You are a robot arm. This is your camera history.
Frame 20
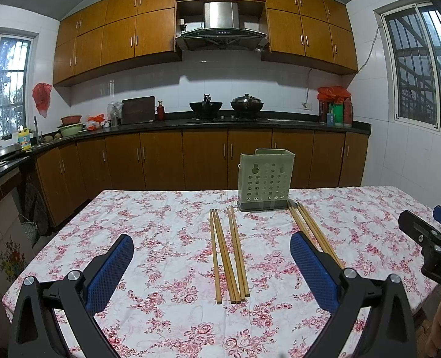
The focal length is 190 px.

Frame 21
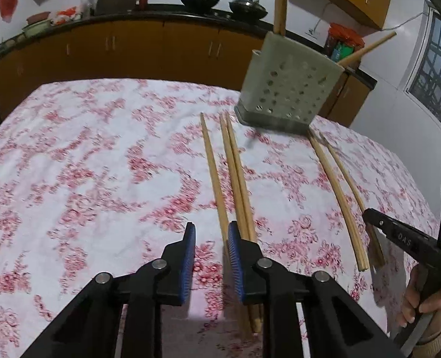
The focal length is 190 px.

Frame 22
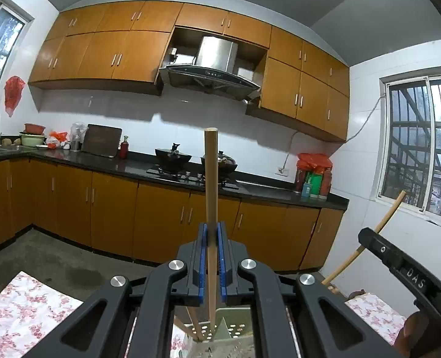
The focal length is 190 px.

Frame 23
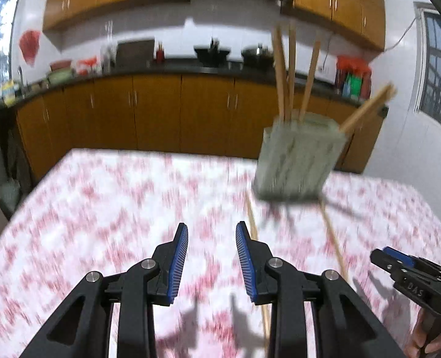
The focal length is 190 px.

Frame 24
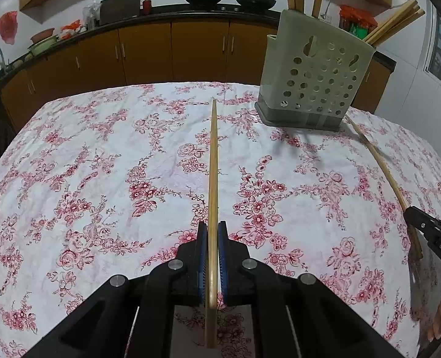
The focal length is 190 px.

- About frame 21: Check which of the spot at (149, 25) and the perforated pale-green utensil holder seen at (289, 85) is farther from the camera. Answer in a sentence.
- Of the spot at (149, 25) and the perforated pale-green utensil holder seen at (289, 85), the one sitting further away is the spot at (149, 25).
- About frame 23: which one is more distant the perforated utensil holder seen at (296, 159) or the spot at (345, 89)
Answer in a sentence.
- Ranking the perforated utensil holder seen at (296, 159) and the spot at (345, 89) by depth, the farther comes out as the spot at (345, 89).
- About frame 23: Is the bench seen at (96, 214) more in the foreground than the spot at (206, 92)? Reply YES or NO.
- YES
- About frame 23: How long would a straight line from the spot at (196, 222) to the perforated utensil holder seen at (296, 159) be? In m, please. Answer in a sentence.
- The actual distance between the spot at (196, 222) and the perforated utensil holder seen at (296, 159) is close to 0.18 m.
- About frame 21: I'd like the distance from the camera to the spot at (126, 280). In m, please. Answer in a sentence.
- The camera depth at the spot at (126, 280) is 0.07 m.
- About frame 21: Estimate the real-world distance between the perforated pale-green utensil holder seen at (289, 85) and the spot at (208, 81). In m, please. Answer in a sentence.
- The perforated pale-green utensil holder seen at (289, 85) and the spot at (208, 81) are 1.24 m apart.
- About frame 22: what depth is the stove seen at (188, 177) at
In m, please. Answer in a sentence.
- The distance between the camera and the stove seen at (188, 177) comes out to 1.46 m.
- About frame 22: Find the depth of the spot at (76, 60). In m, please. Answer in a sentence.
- Measured from the camera, the spot at (76, 60) is 1.13 m away.
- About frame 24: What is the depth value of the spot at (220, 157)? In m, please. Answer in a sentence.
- The distance from the camera to the spot at (220, 157) is 0.18 m.
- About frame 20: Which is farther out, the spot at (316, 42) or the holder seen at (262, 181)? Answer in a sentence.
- Of the spot at (316, 42) and the holder seen at (262, 181), the camera is farther from the spot at (316, 42).
